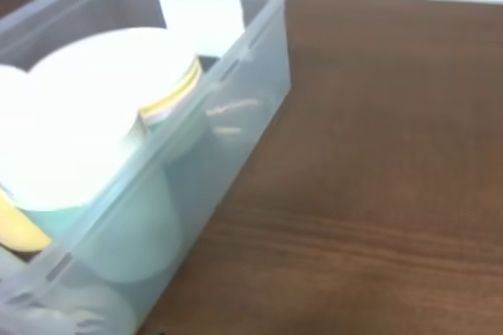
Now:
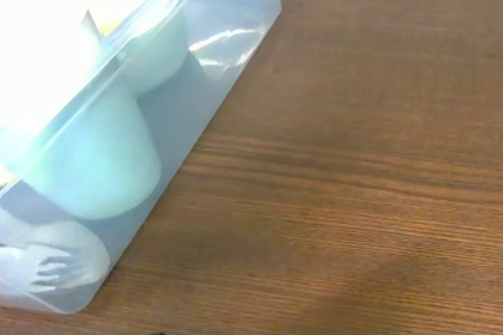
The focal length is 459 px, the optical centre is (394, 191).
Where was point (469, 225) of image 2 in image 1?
[457, 294]
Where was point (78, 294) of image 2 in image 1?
out of view
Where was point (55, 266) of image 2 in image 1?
[92, 328]
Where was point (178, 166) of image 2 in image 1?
[198, 234]
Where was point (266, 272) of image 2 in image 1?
[276, 334]
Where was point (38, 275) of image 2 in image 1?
out of view
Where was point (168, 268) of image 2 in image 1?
[186, 329]
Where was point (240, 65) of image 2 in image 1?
[254, 141]
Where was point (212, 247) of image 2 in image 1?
[226, 310]
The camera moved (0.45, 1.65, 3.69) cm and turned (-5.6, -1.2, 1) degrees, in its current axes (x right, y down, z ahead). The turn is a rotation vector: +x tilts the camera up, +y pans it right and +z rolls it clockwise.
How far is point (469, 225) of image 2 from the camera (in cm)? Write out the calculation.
Same point in image 1: (457, 294)
Lens distortion: small
With the camera's turn undone = (457, 294) rotated by (5.6, 1.2, -1) degrees = (467, 247)
Disparity in y = 247 - 225 = 22 px
Pixels from centre = 247 - 191 = 56 px
Depth = (focal length × move down - pixels from centre × move ahead) / disparity = (459 × 1.65 - 56 × 3.69) / 22 = (757.35 - 206.64) / 22 = 550.71 / 22 = 25.0 cm
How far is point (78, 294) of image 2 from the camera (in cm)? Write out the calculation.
Same point in image 1: out of view, so can't triangulate
Depth by eye ≈ 22.7 cm
